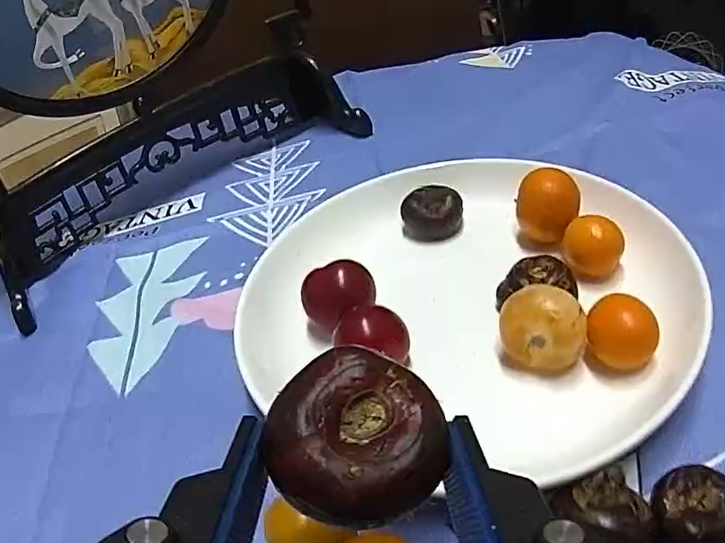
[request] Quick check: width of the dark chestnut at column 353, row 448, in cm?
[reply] I'd say 3.9cm.
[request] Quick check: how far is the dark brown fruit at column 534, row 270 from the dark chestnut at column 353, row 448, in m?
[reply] Estimated: 0.202m.
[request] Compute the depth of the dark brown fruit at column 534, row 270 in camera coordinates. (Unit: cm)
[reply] Estimated at 27.9cm.
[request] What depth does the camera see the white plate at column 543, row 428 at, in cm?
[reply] I'd estimate 23.0cm.
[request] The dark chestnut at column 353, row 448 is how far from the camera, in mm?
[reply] Estimated at 108mm.
